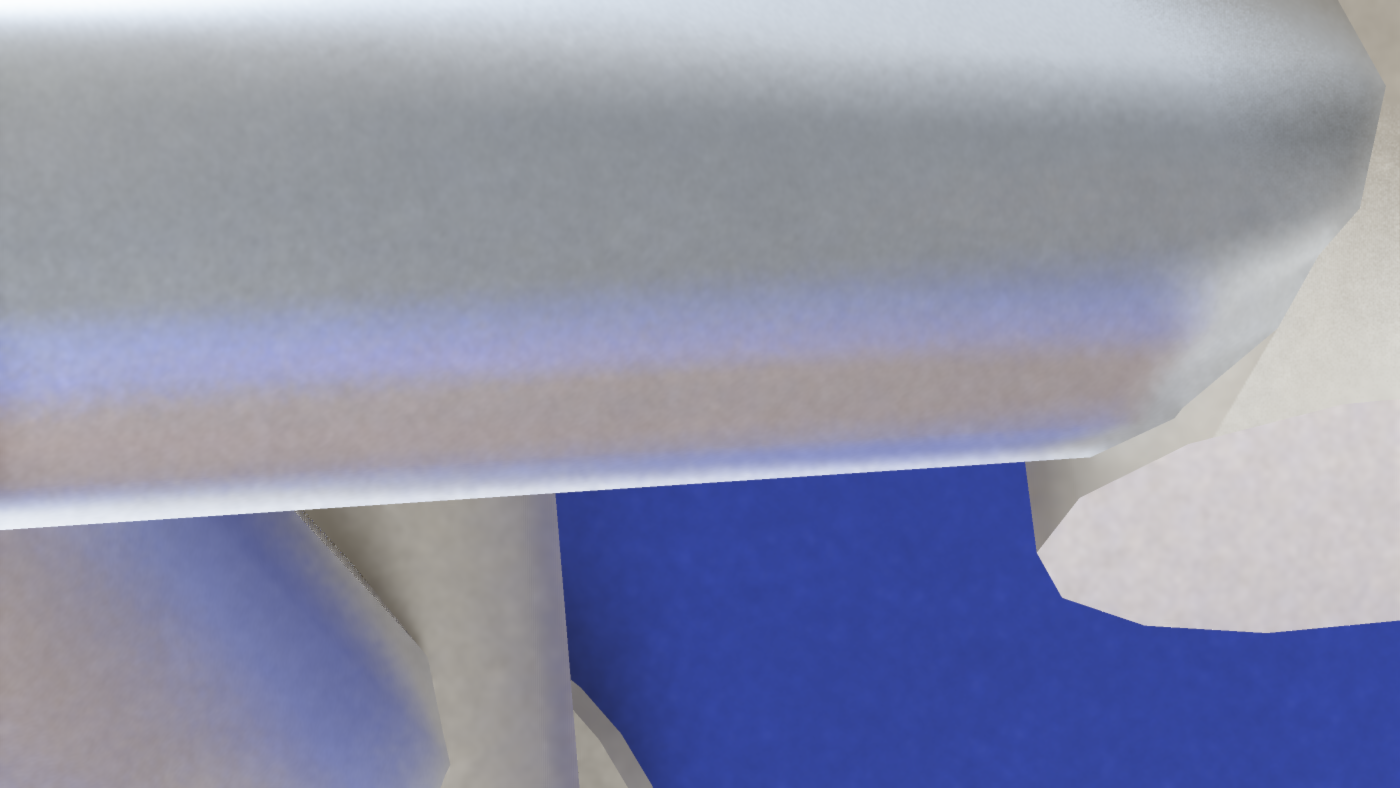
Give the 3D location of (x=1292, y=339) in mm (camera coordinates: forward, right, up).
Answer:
(481, 72, 7)

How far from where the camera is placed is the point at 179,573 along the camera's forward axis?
438mm

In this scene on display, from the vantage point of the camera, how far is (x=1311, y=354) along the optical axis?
0.48 m

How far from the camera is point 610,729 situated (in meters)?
0.64

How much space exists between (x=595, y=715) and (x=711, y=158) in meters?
0.24

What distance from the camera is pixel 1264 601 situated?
21.36 inches

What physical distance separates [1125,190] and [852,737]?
23.5cm

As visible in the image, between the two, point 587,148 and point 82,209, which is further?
point 587,148

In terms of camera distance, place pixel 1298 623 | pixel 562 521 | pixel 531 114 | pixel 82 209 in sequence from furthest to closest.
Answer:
pixel 562 521 → pixel 1298 623 → pixel 531 114 → pixel 82 209

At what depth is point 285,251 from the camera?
37.8 centimetres

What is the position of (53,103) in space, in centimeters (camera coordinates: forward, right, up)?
(36.0, -5.9, 2.6)

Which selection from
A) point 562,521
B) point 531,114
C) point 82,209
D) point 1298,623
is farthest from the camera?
point 562,521

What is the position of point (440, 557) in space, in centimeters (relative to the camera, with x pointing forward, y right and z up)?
(55.0, -3.6, -2.3)

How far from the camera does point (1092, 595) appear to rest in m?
0.53

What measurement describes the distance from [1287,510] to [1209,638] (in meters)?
0.17

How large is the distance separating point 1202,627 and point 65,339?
22.9cm

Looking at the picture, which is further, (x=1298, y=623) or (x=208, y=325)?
(x=1298, y=623)

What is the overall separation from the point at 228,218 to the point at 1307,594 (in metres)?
0.22

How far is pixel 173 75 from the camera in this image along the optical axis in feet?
1.21

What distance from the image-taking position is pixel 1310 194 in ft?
1.57

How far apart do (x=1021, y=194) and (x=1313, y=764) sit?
252mm

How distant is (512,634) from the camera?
0.56m

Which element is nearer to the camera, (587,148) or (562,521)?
(587,148)
